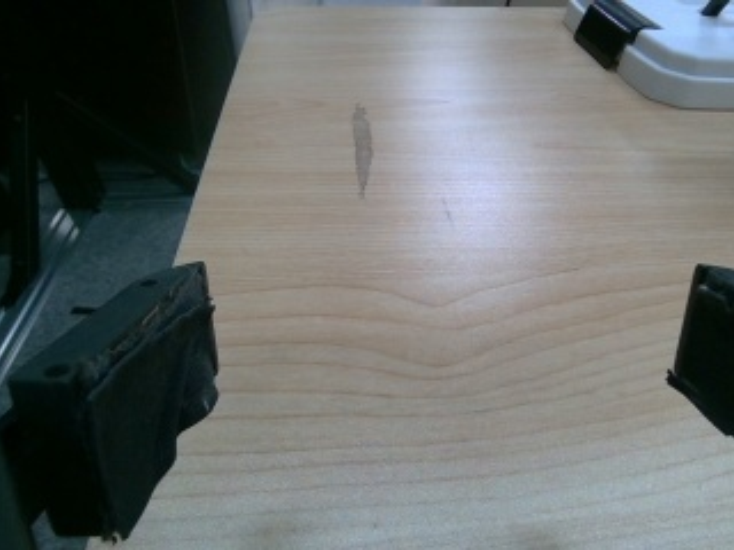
- Is the separation between point (129, 498) and the camera under 10 centimeters? Return JSON.
- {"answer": true}
- Is the separation between point (418, 358) and the camera under 13 centimeters? Return JSON.
- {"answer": false}
- Is the separation between point (255, 186) and the camera under 21 centimeters? Return JSON.
- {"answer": false}
